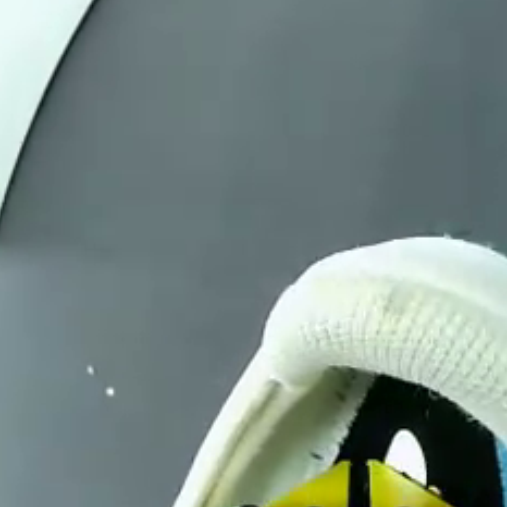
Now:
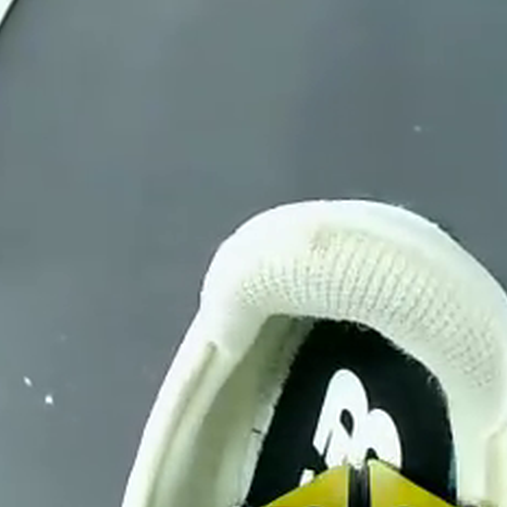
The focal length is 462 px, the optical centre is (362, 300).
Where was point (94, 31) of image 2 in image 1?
[184, 24]
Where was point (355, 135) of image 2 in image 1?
[451, 155]
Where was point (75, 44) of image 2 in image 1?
[163, 36]
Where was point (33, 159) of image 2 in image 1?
[114, 149]
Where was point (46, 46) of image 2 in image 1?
[134, 36]
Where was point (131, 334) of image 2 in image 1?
[200, 338]
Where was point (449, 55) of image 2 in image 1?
out of view
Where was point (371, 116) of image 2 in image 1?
[468, 136]
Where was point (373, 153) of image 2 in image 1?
[468, 176]
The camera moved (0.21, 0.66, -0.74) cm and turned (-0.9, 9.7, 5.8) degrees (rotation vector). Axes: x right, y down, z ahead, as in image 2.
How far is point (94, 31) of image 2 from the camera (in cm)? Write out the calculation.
In image 1: (184, 24)
Lens distortion: too large to triangulate
Depth by eye ~ 19.3 cm
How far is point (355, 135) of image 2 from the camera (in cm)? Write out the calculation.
In image 1: (451, 155)
Lens distortion: too large to triangulate
Depth by eye ~ 18.1 cm
